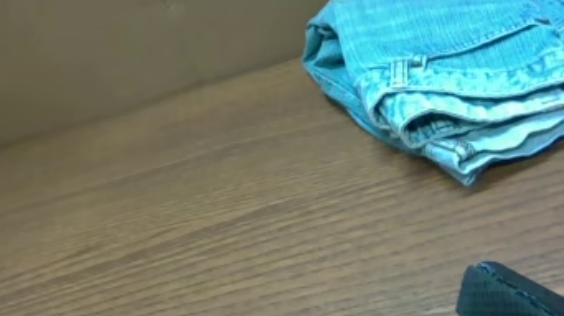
> which way to nudge the arm for the denim @ (x=479, y=60), left or right
right
> What's the remaining forward stroke to the denim @ (x=479, y=60)? In centimetres, please. Roughly is fine.
about 32cm
